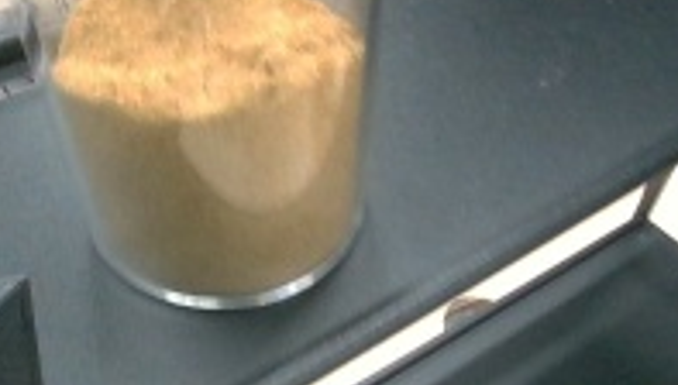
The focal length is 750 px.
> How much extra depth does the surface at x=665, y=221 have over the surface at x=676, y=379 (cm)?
10.1 cm
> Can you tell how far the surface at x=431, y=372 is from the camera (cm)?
48.4 cm
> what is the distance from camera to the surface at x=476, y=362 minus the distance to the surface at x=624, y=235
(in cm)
-8.1 cm
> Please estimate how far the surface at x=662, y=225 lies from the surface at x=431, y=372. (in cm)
23.3 cm
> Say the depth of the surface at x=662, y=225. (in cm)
58.3 cm
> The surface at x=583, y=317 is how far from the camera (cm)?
51.7 cm
